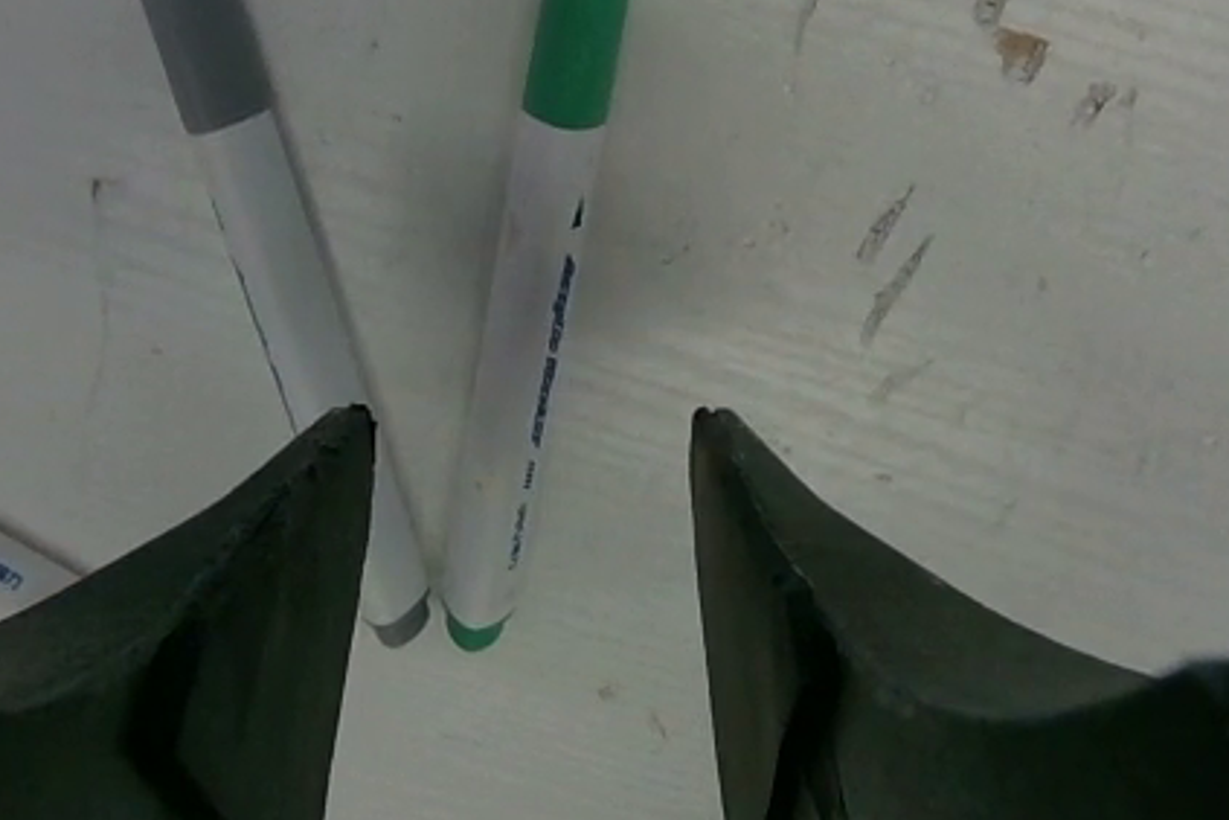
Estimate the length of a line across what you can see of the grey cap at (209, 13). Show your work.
True span ≈ 1.3 cm
Edges: (151, 33), (242, 2)
Span in pixels = √((242 - 151)² + (33 - 2)²) = 96 px
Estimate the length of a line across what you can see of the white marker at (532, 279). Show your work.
True span ≈ 1.3 cm
Edges: (494, 273), (574, 287)
Span in pixels = √((574 - 494)² + (287 - 273)²) = 81 px
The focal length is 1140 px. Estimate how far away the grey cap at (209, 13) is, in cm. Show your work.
Distance from the camera = focal length · true span / span in pixels = 1140 · 1.3 / 96 = 15.4 cm
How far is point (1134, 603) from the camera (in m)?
0.202
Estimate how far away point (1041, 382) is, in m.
0.188
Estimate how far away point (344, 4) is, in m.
0.166
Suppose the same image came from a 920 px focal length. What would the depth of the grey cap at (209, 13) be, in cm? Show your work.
Distance from the camera = focal length · true span / span in pixels = 920 · 1.3 / 96 = 12.5 cm
